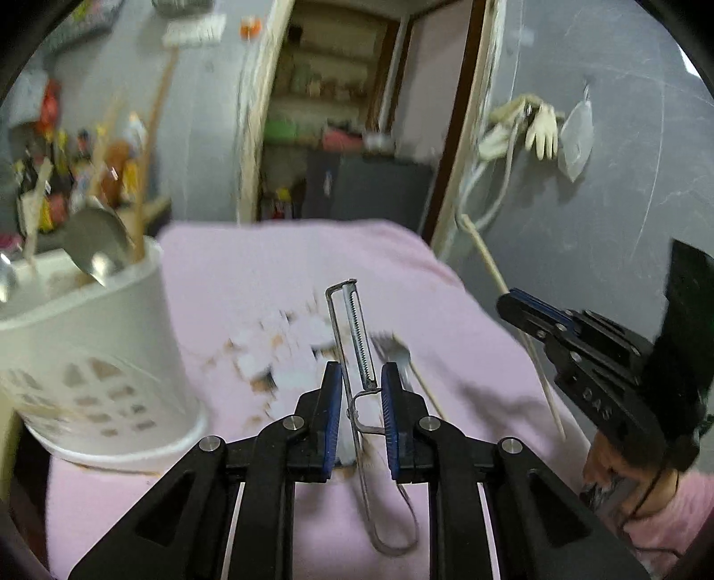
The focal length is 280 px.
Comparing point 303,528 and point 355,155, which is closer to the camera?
point 303,528

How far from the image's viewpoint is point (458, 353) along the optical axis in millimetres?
280

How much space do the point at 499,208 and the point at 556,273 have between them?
335 millimetres

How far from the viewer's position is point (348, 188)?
3.695ft

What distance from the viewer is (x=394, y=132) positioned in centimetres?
161.8

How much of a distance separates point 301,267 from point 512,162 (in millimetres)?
865

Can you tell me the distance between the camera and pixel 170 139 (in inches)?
20.03

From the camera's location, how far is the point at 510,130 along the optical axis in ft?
2.139

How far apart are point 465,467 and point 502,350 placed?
0.276 metres

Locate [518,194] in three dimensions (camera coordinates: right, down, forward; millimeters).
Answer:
(548, -364, 771)

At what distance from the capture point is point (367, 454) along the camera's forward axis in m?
0.170

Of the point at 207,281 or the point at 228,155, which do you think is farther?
the point at 228,155

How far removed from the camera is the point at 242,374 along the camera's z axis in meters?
0.207

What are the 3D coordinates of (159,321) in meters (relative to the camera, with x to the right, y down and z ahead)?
(-0.092, 0.009, 0.102)

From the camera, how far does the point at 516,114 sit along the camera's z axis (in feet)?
2.014

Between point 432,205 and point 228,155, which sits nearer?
point 228,155

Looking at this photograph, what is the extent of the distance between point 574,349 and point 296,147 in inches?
82.13

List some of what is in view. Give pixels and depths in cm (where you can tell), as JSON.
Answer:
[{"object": "fork", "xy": [395, 353], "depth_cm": 26.0}, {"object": "white perforated utensil holder", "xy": [89, 357]}, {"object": "pink flowered cloth", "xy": [268, 277], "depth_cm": 33.8}, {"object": "metal peeler", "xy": [353, 330]}]
